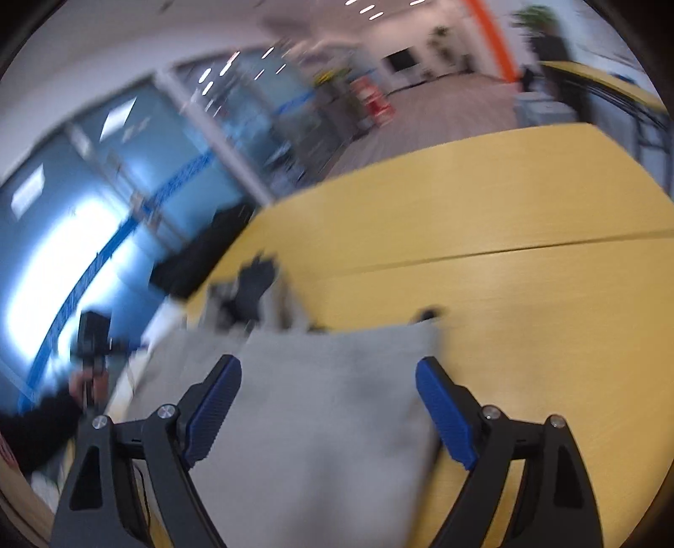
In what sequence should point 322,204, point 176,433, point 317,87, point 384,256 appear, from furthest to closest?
point 317,87 > point 322,204 > point 384,256 > point 176,433

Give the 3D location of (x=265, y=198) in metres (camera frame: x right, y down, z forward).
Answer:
(-0.576, -0.845, 2.237)

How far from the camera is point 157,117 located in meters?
1.448

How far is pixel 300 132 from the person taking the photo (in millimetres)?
2932

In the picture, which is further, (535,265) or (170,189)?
(170,189)

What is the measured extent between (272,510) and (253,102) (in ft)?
11.279

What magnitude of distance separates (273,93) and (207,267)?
3.120 meters

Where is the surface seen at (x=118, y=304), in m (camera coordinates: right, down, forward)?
(-1.315, 0.092, 1.234)

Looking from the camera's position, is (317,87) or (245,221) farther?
(317,87)

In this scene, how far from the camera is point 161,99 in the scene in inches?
57.02

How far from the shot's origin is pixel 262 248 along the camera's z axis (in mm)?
592

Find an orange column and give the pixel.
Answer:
(490, 38)

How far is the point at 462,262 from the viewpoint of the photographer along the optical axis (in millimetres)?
264

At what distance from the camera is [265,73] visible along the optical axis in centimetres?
248.2

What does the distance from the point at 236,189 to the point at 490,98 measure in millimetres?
3644

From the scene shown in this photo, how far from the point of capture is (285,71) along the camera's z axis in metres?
2.778

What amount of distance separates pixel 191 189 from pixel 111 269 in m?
0.889

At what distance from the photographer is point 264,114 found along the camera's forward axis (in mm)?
2542
